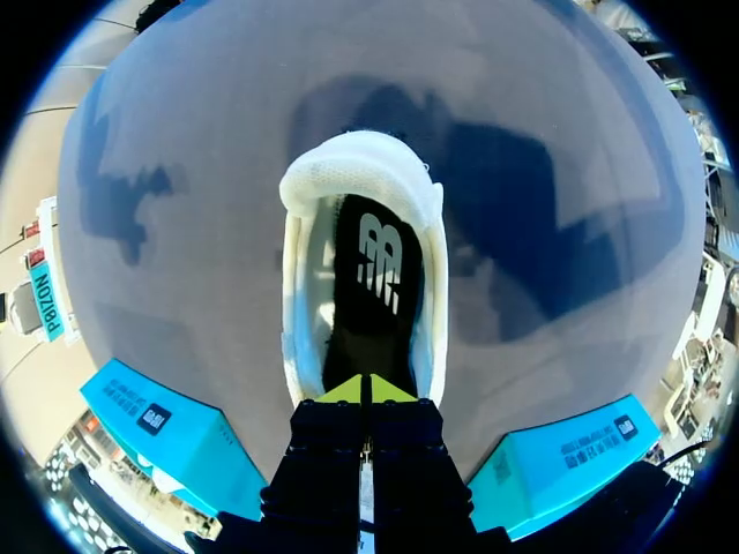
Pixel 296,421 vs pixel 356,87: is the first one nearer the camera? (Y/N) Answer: Y
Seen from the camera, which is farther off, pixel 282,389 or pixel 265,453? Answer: Pixel 265,453
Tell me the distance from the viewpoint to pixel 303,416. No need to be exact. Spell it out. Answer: Seven centimetres
